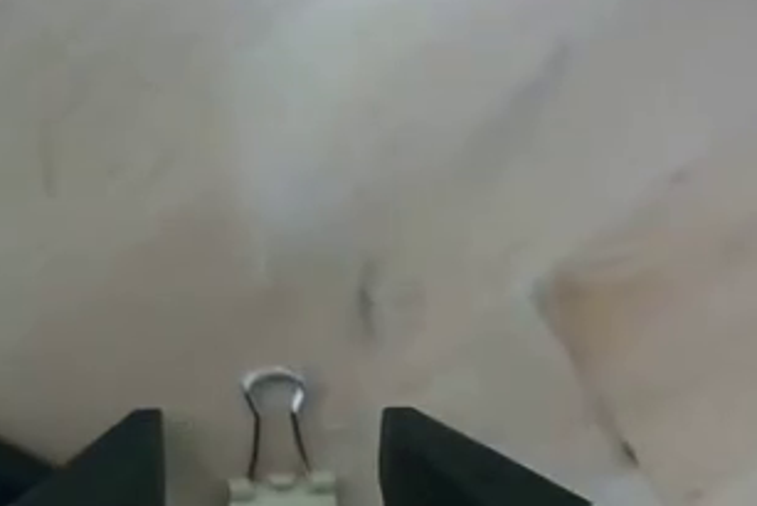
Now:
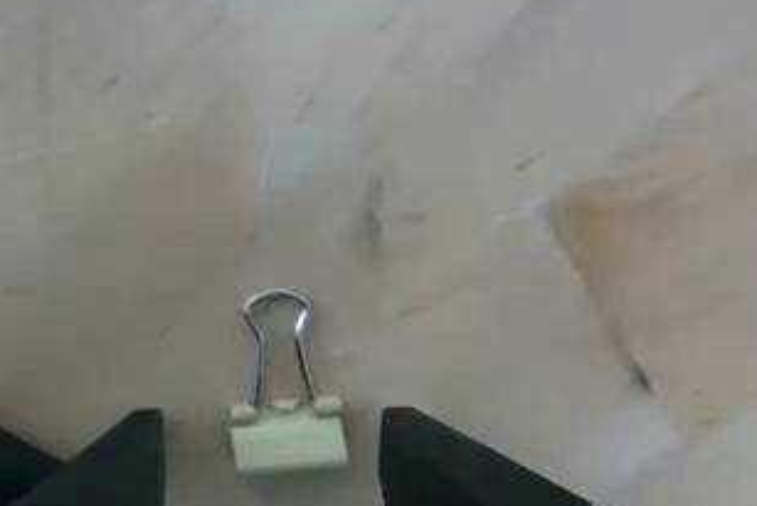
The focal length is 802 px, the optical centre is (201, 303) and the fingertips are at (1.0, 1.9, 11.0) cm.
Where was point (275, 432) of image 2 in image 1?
out of view
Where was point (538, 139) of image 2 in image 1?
[524, 224]
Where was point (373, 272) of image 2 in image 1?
[368, 349]
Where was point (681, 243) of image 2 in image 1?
[661, 322]
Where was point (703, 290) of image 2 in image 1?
[686, 367]
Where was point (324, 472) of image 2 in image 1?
out of view
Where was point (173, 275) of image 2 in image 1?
[175, 352]
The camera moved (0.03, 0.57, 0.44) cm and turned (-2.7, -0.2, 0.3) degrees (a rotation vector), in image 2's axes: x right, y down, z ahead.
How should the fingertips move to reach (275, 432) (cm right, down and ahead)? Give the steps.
Same point in image 1: out of view, so can't triangulate
Estimated depth ≈ 11.3 cm
Right of the camera = (x - centre x) · depth / focal length = (275 - 201) · 11.3 / 802 = 1.0 cm
Down from the camera = (y - centre y) · depth / focal length = (432 - 303) · 11.3 / 802 = 1.8 cm
From the fingertips = (right, down, depth) - fingertips = (1.0, 1.8, 11.3) - (1.0, 1.9, 11.0) = (0.0, -0.1, 0.3) cm
If I closed now, would that point be between the fingertips? yes
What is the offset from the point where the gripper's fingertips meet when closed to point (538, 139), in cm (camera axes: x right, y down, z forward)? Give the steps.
Same point in image 1: (524, 224)
Lens distortion: small
Without the rotation = (524, 224) rotated by (2.7, 0.2, -0.3) degrees = (529, 184)
Shift in y = 184 - 139 = 45 px
Pixels from centre = 184 - 303 = -119 px
Depth = (focal length · move down - pixels from centre · move ahead) / shift = (802 · 0.57 - (-119) · 0.44) / 45 = (457.14 - (-52.36)) / 45 = 509.5 / 45 = 11.3 cm
Right of the camera = (x - centre x) · depth / focal length = (538 - 201) · 11.3 / 802 = 4.7 cm
Down from the camera = (y - centre y) · depth / focal length = (139 - 303) · 11.3 / 802 = -2.3 cm
From the fingertips = (right, down, depth) - fingertips = (4.7, -2.3, 11.3) - (1.0, 1.9, 11.0) = (3.7, -4.2, 0.3) cm
If I closed now, would that point be between the fingertips? no
